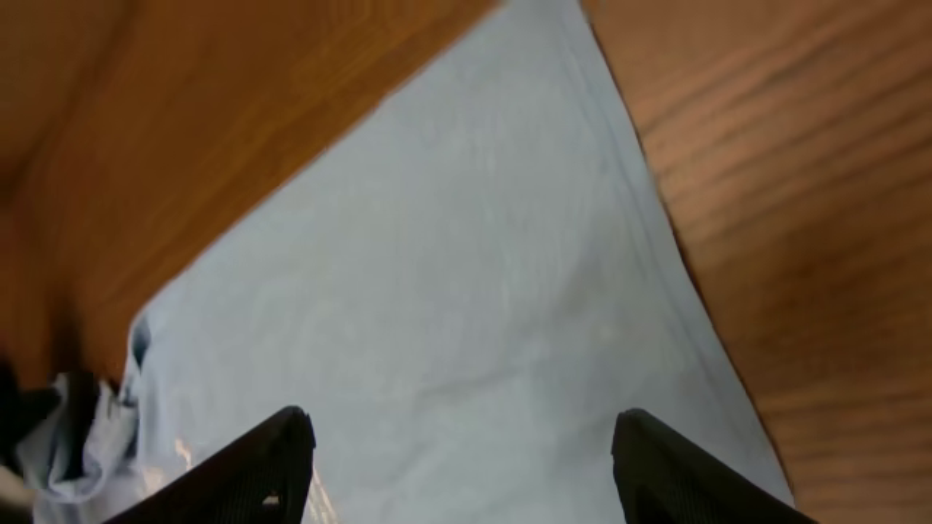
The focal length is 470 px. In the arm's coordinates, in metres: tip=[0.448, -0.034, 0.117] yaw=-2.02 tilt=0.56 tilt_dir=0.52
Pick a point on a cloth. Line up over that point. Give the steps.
Cloth: pixel (444, 297)
Going straight down, the gripper lands at: (594, 310)
Offset right in the image ≈ -0.076 m
Offset up in the image ≈ -0.002 m
Image right, in the arm's axes = (cos(yaw), sin(yaw)) = (cos(-2.02), sin(-2.02)) = (-0.434, -0.901)
Image up, in the arm's axes = (-sin(yaw), cos(yaw)) = (0.901, -0.434)
Move = offset right × image right + offset up × image up = -0.076 × (-0.434, -0.901) + (-0.002) × (0.901, -0.434) = (0.031, 0.069) m
New position = tip + move = (0.448, -0.034) + (0.031, 0.069) = (0.479, 0.035) m
Distance to move = √(0.031² + 0.069²) = 0.076 m
Lined up before the move (within 0.02 m)? 0.076 ≥ 0.02, so no
